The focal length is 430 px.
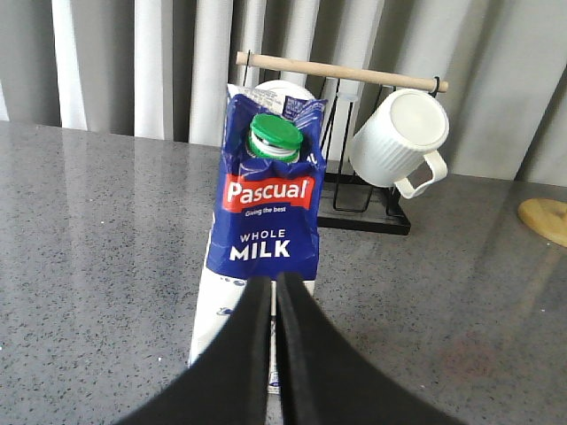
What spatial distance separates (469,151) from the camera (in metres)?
0.725

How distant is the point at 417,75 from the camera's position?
0.639 metres

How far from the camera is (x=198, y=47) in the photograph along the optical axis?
60.7 cm

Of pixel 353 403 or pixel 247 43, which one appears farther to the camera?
pixel 247 43

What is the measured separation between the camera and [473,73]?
68.0 centimetres

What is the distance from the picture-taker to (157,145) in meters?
0.657

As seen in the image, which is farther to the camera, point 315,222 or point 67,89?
point 67,89

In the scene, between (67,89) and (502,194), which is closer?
(67,89)

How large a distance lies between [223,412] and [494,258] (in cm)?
52.8

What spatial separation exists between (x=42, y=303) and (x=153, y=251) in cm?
10.6

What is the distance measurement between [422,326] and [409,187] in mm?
171

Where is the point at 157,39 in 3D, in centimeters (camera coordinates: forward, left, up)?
(60.4, 17.5, 21.2)

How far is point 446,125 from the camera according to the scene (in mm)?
455

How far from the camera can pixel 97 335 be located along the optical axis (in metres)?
0.337

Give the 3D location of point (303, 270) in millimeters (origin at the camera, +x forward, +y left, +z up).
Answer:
(259, -12, -46)

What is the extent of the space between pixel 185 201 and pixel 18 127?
0.309 meters

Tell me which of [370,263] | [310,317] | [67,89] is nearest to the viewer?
[310,317]

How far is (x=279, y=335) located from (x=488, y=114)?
691mm

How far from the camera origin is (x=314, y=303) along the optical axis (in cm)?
9.6

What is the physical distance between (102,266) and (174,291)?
75mm

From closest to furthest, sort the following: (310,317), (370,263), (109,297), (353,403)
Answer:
(353,403), (310,317), (109,297), (370,263)

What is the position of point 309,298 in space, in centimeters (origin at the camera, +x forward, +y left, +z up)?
(9.8, -0.6, -2.4)

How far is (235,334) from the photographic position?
82 mm
